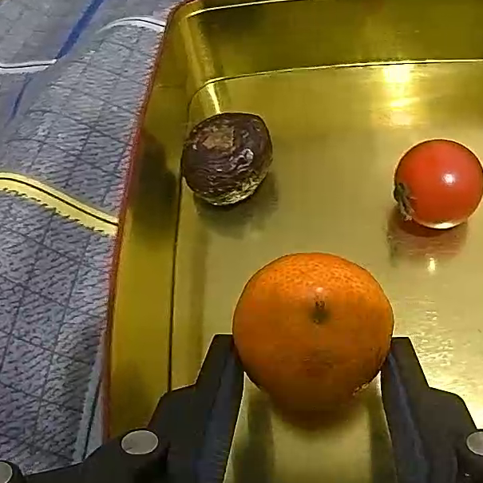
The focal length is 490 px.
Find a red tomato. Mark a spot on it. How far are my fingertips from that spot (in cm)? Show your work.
Where the fingertips would meet: at (307, 349), depth ≈ 13.1 cm
Red tomato: at (437, 176), depth ≈ 15.5 cm
Ahead = object depth − fingertip depth = 15.5 − 13.1 = 2.4 cm
Right of the fingertips ≈ 4.2 cm
Down from the fingertips ≈ -4.9 cm
Straight-line distance = √(ahead² + right² + down²) = √(2.4² + 4.2² + (-4.9)²) = 6.9 cm
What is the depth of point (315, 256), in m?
0.114
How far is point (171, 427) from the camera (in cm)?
8.0
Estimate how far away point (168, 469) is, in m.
0.071
